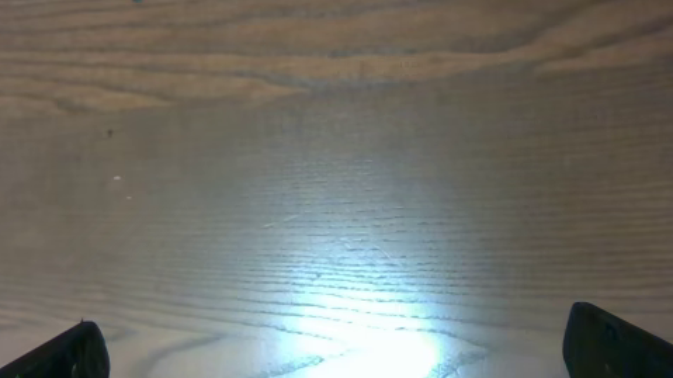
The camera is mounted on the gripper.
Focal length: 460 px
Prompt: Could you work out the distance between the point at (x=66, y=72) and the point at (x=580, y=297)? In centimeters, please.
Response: 39.7 cm

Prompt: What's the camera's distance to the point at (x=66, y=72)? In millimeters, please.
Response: 342 mm

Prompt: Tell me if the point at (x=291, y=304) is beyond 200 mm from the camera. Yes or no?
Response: Yes

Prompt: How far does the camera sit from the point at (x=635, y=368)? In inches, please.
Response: 3.0 in

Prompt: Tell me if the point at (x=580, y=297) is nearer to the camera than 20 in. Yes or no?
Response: Yes

